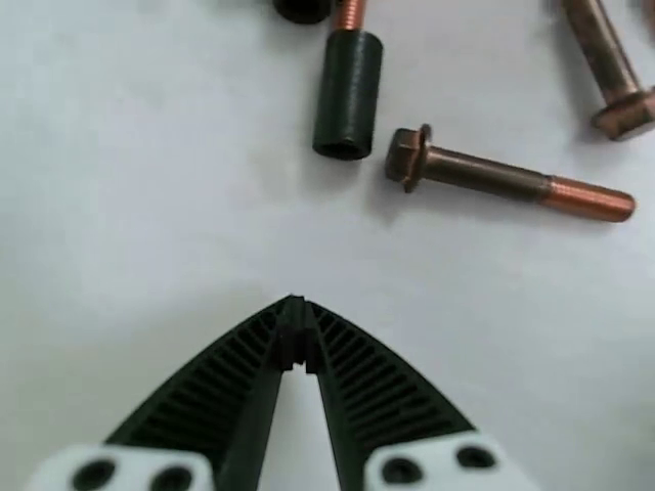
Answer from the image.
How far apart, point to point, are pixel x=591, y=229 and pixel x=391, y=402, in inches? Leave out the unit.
3.8
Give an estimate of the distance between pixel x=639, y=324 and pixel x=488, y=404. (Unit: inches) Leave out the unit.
2.1
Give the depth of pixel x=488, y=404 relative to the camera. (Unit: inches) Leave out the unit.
5.4
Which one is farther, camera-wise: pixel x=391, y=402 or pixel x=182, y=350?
pixel x=182, y=350
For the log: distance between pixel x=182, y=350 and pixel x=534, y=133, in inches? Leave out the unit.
5.1
